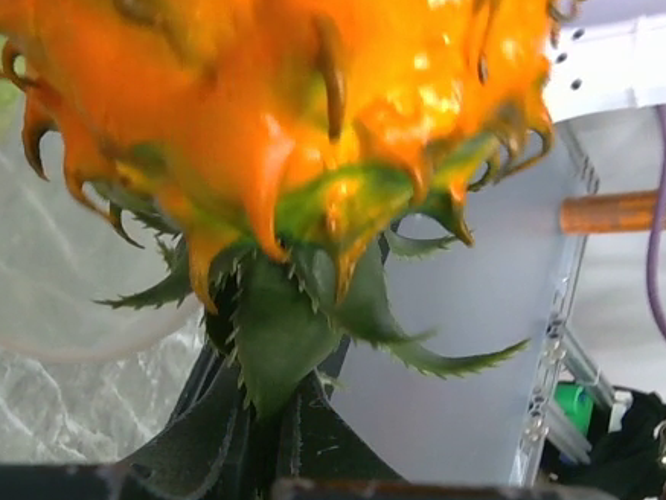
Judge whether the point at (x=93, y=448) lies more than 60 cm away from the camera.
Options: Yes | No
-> No
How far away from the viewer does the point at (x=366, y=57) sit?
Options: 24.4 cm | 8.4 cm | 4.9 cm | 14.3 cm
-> 8.4 cm
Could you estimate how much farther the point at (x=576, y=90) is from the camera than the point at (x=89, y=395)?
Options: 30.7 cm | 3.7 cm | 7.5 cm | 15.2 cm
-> 7.5 cm
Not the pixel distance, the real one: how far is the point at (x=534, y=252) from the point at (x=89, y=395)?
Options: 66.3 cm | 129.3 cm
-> 66.3 cm
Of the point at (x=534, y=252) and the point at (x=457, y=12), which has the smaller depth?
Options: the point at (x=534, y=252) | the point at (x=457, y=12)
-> the point at (x=457, y=12)
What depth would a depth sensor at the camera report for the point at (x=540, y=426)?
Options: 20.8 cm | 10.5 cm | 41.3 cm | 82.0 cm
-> 82.0 cm
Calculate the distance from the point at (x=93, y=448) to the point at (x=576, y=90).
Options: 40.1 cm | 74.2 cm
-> 40.1 cm
